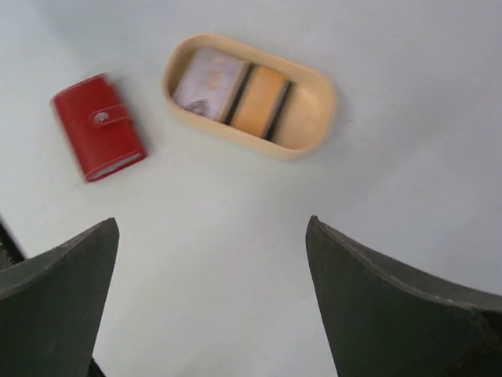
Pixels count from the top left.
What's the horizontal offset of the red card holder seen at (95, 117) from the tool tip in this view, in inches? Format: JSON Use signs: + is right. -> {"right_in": -5.0}
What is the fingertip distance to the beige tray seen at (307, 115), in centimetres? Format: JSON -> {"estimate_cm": 29.9}
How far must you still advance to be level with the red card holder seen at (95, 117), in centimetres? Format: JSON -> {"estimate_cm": 21.1}
